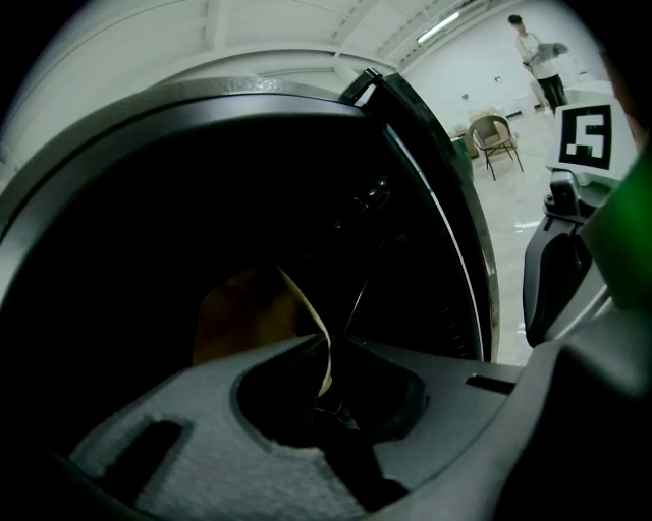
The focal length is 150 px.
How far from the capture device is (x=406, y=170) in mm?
157

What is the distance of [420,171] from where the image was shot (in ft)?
0.508

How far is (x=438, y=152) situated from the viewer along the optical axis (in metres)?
0.136

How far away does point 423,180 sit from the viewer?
0.522 ft

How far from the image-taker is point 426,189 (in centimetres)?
16.4
